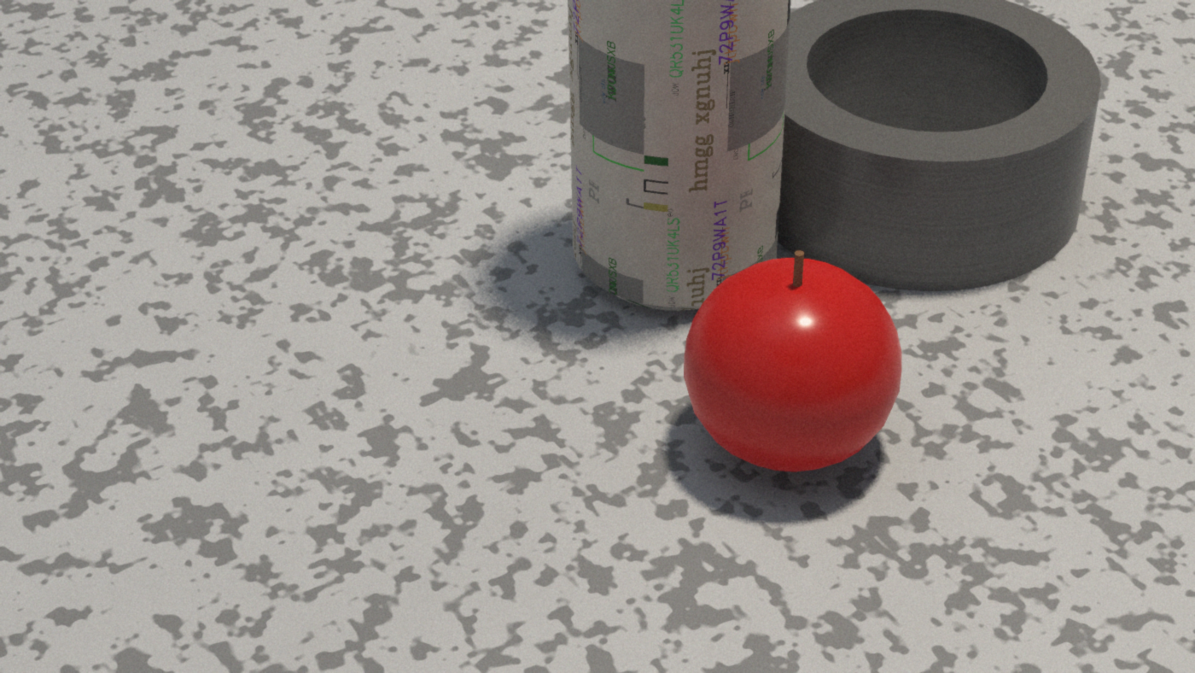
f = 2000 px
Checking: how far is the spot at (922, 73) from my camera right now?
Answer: ~68.0cm
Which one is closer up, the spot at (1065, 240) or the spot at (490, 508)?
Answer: The spot at (490, 508)
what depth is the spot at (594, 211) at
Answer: ~60.1cm
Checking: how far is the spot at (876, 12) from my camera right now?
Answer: ~66.4cm
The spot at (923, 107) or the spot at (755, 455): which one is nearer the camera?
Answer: The spot at (755, 455)
